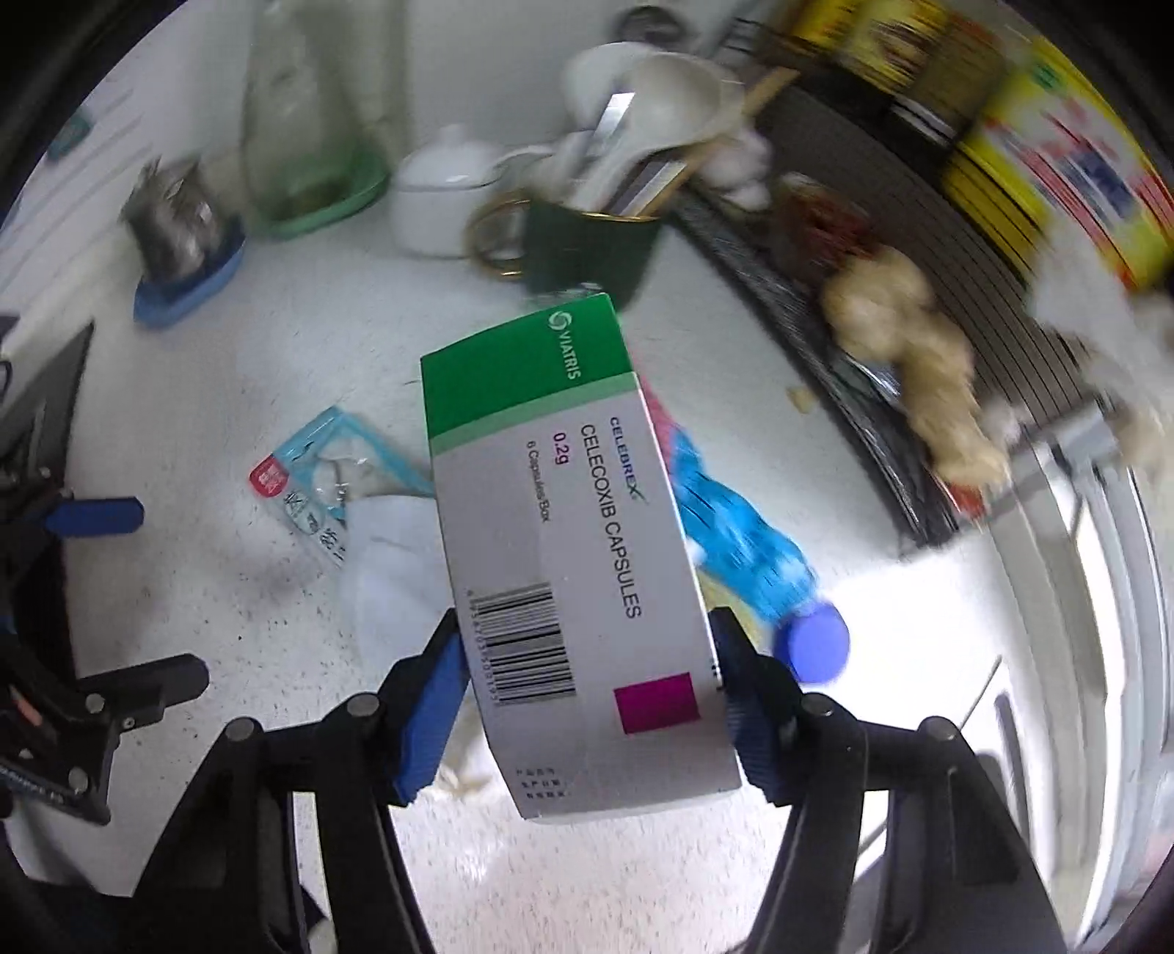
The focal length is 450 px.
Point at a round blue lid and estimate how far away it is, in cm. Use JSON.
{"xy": [813, 641], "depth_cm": 21.7}
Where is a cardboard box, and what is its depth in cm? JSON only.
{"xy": [585, 630], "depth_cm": 9.7}
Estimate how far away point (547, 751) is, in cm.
9.4
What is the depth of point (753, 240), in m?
0.282
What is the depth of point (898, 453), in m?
0.248
